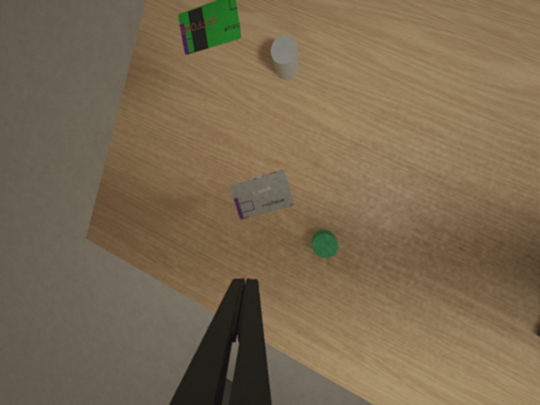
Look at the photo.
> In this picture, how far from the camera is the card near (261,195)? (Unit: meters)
0.28 metres
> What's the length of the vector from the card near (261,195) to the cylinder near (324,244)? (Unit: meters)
0.11 metres
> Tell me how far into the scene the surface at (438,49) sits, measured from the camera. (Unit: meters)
0.22 metres
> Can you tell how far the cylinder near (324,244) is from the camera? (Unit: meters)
0.25 metres
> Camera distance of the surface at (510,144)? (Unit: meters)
0.22 metres
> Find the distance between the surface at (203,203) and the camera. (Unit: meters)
0.30 metres
